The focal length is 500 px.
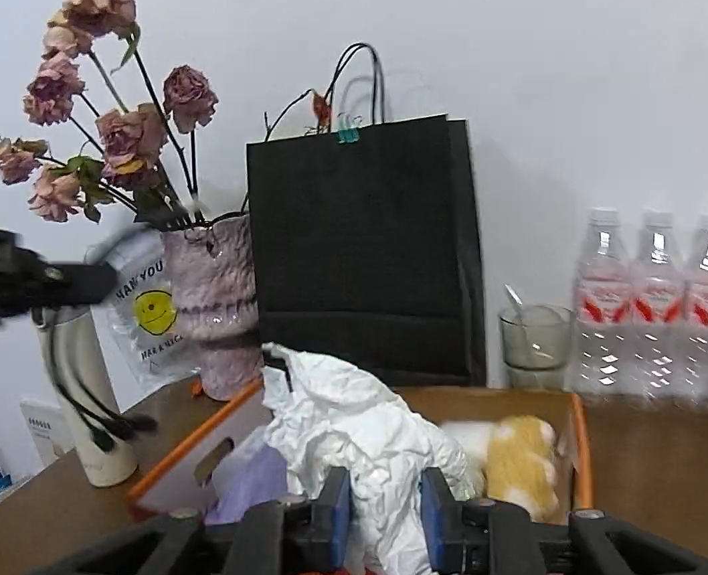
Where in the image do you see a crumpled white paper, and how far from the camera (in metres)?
[357,416], 0.143 metres

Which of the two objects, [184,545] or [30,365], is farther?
[30,365]

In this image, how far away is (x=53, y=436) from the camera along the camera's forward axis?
111.4cm

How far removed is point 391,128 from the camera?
18.92 inches

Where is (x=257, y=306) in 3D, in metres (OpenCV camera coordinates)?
(-0.116, 0.022, 0.590)

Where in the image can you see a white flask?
(100, 468)

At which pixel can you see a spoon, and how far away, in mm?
[515, 298], 574 mm

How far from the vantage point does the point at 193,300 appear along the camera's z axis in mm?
604

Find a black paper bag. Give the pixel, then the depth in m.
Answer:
[364,255], 0.521 m

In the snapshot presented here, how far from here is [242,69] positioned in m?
0.631

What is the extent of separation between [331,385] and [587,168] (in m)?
0.469

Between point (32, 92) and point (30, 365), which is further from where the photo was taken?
point (30, 365)

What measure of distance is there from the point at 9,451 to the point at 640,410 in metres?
1.771

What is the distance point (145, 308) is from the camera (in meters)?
0.706

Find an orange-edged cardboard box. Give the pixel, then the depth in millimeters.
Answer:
(581,436), 344 millimeters

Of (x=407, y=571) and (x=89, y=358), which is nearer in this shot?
(x=407, y=571)

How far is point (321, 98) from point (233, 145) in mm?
178

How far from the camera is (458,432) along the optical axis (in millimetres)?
410

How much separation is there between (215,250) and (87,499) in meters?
0.327

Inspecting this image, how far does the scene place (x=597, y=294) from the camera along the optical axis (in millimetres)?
481

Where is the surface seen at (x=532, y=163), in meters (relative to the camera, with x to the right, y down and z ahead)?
(0.197, -0.145, 0.526)

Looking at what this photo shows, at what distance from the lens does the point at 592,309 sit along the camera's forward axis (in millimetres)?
486
